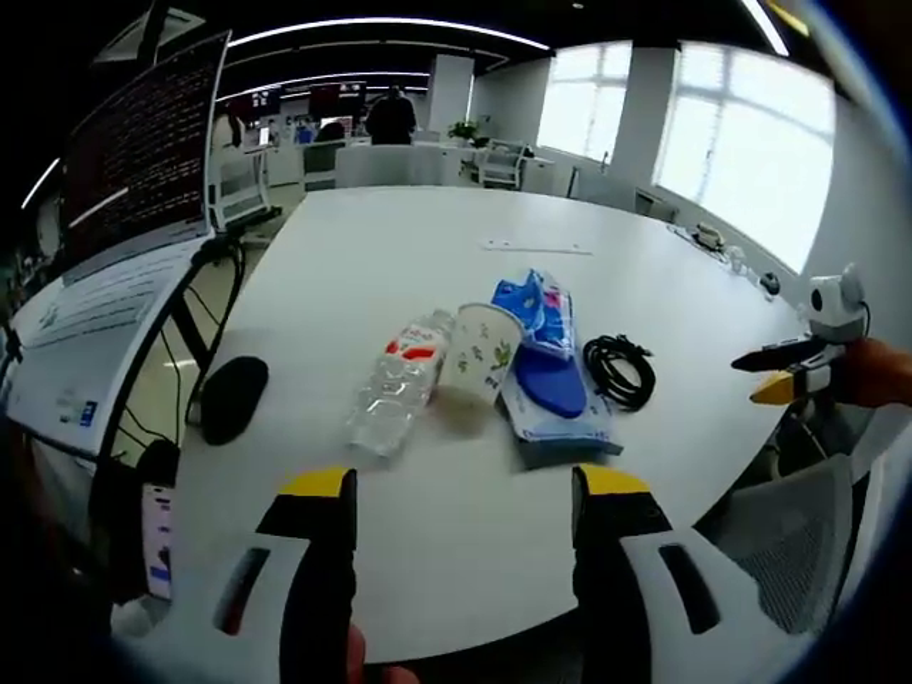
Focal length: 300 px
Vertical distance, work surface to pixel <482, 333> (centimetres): 7
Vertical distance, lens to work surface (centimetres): 23
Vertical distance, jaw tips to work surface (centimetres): 11
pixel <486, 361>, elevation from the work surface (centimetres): 6
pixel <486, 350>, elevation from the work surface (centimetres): 7
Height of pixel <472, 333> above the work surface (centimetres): 7
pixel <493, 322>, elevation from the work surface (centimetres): 8
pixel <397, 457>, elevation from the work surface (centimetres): 0
